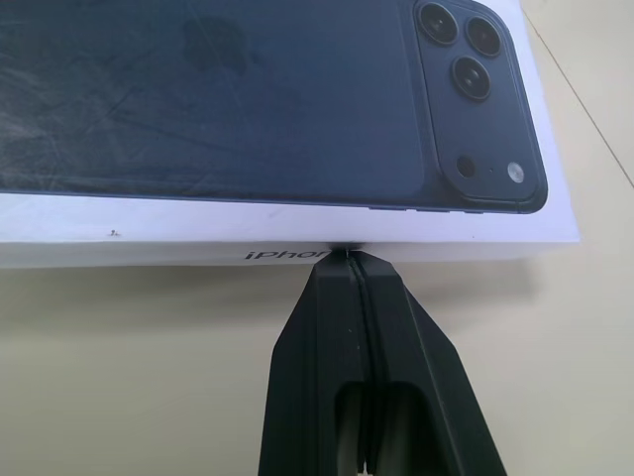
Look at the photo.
Query: From where this photo was taken, how far away is pixel 285,81, in metres? No need to be exact. Number only.
Result: 0.09
Query: How much distance separates the camera from pixel 372,86, in metres? No need to be exact. Number only.
Result: 0.10
Query: How much more depth does pixel 581,135 have than pixel 178,103, in metres? No need to be exact. Number only.
Result: 0.13
Query: I wonder if pixel 291,178 is further away from the camera than pixel 400,361. Write 1 for yes and 0 for no.
Result: 1
Query: depth of pixel 473,284
I need it in metres. No need to be exact. Number only.
Result: 0.15
